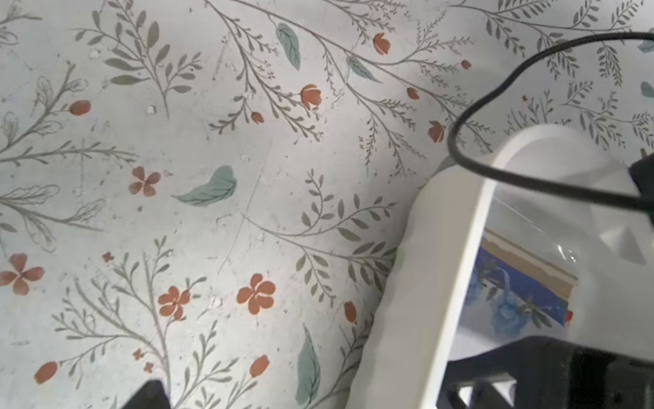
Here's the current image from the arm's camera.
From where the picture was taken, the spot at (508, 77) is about 27 cm away.
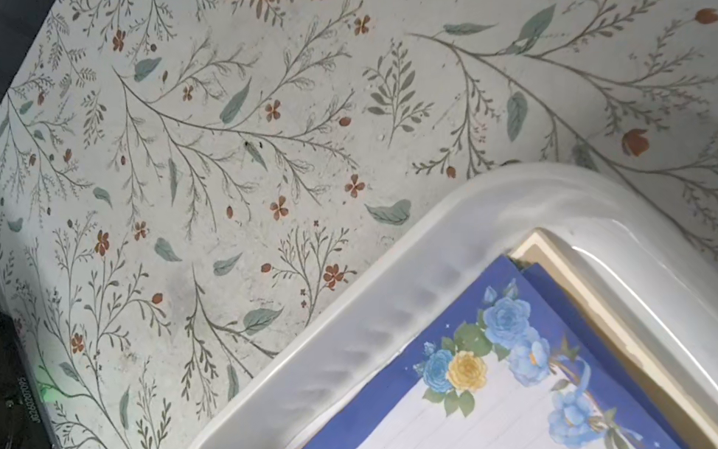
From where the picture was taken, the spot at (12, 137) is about 50 cm away.
